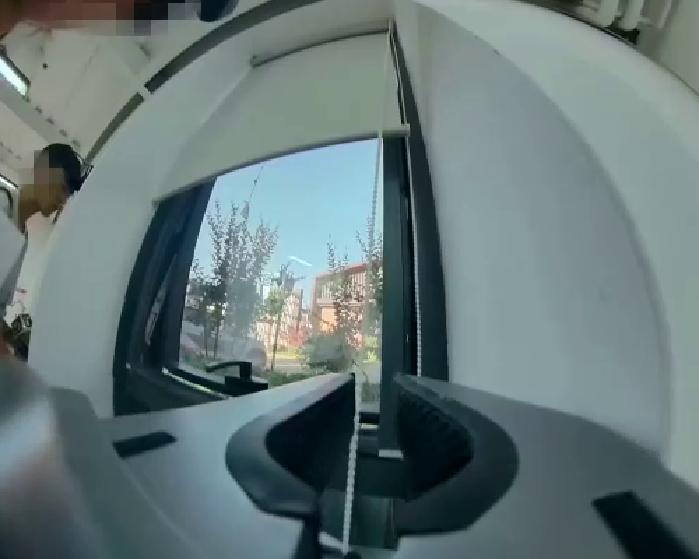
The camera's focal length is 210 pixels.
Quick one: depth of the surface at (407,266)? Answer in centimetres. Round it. 30
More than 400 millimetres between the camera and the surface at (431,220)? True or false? false
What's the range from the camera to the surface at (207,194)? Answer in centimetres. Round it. 63
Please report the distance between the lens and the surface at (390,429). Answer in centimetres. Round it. 23
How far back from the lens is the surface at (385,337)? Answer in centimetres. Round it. 27
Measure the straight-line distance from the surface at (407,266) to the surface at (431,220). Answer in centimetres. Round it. 8
